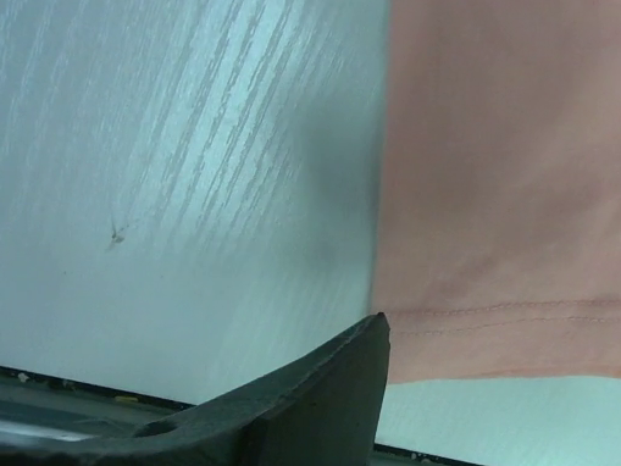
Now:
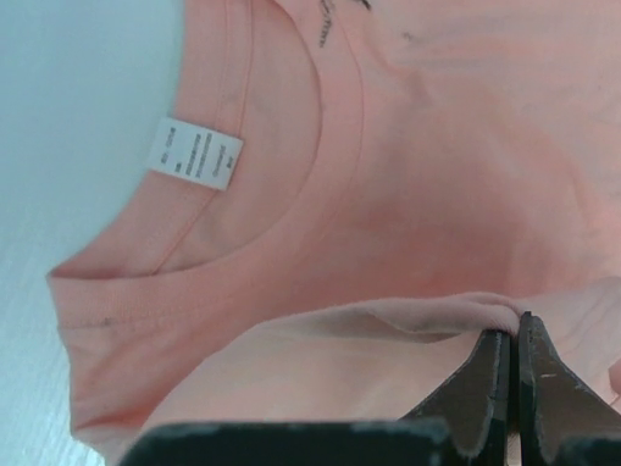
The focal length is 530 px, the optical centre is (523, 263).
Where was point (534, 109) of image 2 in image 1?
out of view
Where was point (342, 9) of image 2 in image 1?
out of view
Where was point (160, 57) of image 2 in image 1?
out of view
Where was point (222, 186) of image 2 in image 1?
out of view
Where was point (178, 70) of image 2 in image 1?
out of view
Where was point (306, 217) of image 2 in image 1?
out of view
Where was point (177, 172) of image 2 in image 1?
out of view
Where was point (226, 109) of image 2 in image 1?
out of view
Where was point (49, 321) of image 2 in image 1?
out of view
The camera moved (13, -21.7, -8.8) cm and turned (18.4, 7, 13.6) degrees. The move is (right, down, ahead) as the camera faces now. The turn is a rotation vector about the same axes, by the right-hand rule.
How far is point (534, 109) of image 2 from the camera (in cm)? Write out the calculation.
Match in image 1: out of view, so can't triangulate
Depth ≈ 31.4 cm
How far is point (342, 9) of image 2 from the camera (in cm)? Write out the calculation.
Match in image 1: out of view, so can't triangulate
Depth ≈ 26.8 cm
